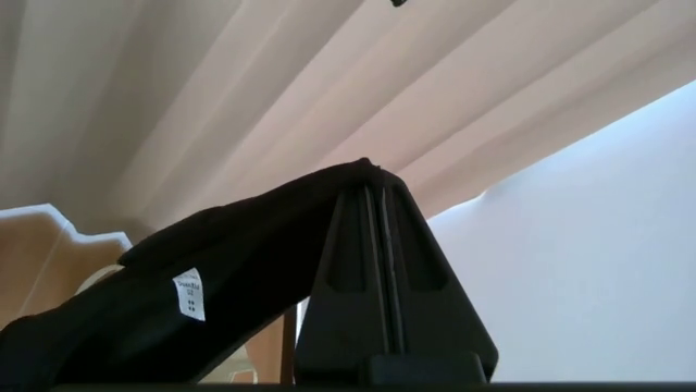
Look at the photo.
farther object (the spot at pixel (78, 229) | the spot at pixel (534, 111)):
the spot at pixel (78, 229)
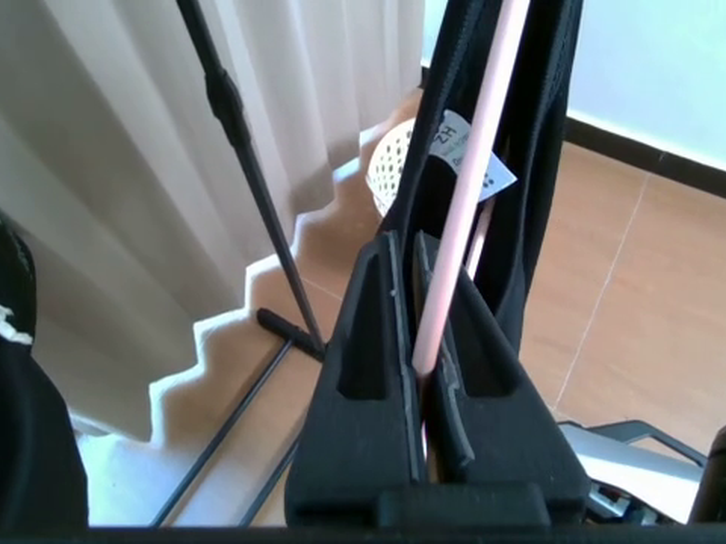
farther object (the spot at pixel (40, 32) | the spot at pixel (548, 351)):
the spot at pixel (548, 351)
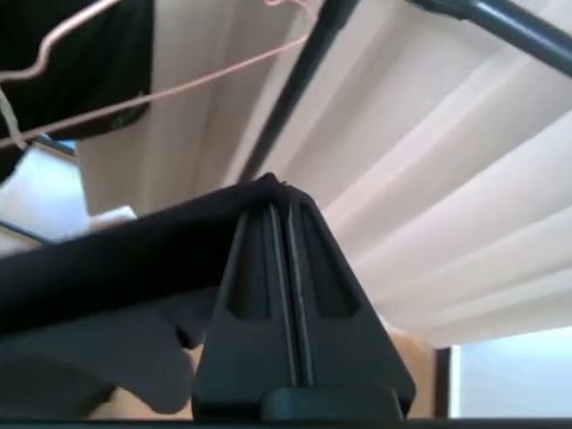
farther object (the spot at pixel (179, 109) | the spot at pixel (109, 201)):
the spot at pixel (109, 201)
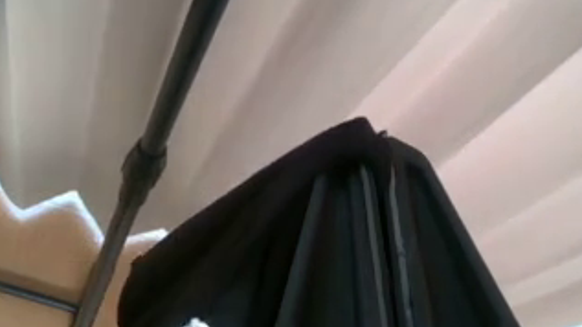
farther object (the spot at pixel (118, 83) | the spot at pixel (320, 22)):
the spot at pixel (118, 83)
